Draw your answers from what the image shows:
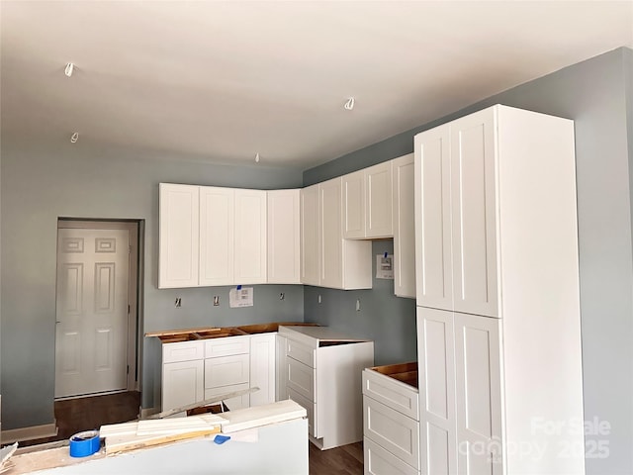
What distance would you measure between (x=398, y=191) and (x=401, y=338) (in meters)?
1.26

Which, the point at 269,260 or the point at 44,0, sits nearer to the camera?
the point at 44,0

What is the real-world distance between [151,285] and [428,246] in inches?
123

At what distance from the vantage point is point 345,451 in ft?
12.3

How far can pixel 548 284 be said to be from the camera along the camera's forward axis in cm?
229

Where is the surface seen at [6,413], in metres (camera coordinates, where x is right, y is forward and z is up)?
(-2.86, 4.05, -1.62)

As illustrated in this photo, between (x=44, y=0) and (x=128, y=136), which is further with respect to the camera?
(x=128, y=136)

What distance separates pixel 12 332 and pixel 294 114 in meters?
3.29

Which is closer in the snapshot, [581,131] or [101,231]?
[581,131]

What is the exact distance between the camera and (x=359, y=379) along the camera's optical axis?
13.0ft

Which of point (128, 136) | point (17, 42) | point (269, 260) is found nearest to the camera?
point (17, 42)

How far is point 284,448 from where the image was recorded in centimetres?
167

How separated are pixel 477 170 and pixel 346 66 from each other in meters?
0.91

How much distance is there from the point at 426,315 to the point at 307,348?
67.0 inches

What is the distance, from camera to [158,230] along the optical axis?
4578 millimetres

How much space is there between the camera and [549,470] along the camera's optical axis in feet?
7.33

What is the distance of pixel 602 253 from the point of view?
2.30 m

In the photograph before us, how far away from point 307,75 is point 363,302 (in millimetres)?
2295

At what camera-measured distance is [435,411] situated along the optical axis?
8.25ft

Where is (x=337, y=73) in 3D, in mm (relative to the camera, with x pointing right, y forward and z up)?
(123, 2537, 947)

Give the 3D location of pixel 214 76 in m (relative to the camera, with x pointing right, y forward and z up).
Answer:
(-0.60, 2.57, 0.94)

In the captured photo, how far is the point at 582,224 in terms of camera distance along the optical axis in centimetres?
239

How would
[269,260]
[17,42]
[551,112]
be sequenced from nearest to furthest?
[17,42]
[551,112]
[269,260]
